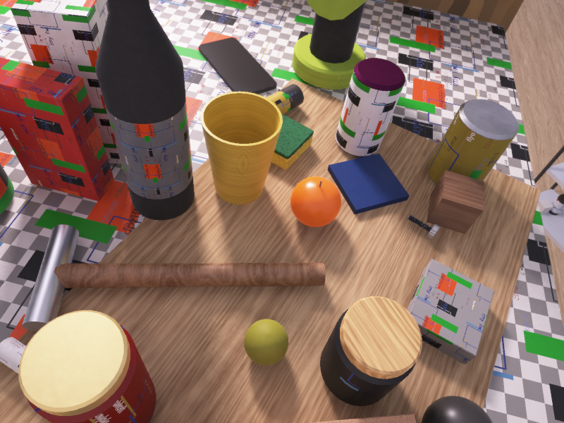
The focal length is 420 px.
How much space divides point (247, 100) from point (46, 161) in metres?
0.237

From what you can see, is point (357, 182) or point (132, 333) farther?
point (357, 182)

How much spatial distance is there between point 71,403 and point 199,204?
29.9 centimetres

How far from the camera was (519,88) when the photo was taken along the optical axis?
2454 mm

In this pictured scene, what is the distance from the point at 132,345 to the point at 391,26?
78.8 centimetres

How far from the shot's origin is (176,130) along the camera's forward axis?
0.415 m

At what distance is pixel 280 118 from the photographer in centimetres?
46.7

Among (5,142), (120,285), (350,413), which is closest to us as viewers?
(350,413)

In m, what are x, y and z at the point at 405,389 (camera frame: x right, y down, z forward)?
(0.121, 0.175, 0.417)

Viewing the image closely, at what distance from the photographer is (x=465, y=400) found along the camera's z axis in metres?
0.368

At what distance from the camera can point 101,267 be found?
434 mm

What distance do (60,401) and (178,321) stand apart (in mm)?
179

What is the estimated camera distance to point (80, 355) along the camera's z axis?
275 mm

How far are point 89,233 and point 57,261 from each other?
2.36 inches

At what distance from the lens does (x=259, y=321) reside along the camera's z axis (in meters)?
0.407

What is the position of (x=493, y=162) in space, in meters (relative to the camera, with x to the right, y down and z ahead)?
(0.266, -0.062, 0.536)

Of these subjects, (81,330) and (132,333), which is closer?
(81,330)

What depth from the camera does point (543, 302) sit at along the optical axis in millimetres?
496

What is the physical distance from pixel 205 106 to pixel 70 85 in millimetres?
133

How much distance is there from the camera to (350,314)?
1.165ft

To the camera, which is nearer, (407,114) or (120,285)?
(120,285)

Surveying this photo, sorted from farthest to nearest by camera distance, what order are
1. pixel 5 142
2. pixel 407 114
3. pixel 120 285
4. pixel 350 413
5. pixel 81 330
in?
1. pixel 407 114
2. pixel 5 142
3. pixel 120 285
4. pixel 350 413
5. pixel 81 330

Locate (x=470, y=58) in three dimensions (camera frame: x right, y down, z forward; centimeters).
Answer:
(35.8, -29.0, 80.6)
